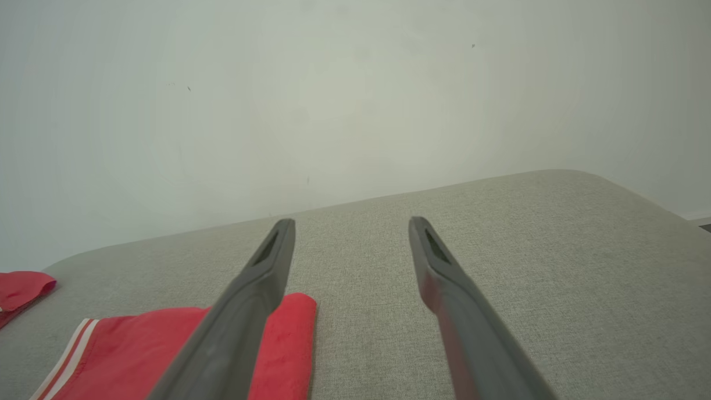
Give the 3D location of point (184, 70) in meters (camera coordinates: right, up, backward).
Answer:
(-0.348, 0.264, -0.602)

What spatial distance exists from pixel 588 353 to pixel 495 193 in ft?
0.839

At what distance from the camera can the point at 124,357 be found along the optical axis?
22.7cm

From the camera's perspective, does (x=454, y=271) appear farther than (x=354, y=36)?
No

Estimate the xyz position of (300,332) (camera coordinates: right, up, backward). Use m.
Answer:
(-0.044, -0.107, -0.225)

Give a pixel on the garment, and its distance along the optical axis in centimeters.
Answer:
[159,354], 22.3 centimeters

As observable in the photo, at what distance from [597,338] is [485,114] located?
49.2 centimetres

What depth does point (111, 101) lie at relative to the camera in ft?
2.091

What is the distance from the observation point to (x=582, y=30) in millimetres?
521

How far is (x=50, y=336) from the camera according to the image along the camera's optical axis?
0.314m

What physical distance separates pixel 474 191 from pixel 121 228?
875 mm

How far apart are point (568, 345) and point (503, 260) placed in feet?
0.312

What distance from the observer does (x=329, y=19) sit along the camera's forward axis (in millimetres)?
548

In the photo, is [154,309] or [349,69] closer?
[154,309]

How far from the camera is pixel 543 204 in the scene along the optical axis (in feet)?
1.175

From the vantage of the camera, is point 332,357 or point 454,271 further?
point 332,357

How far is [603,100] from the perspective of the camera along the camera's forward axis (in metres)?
0.559

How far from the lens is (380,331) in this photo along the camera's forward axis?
0.230 m
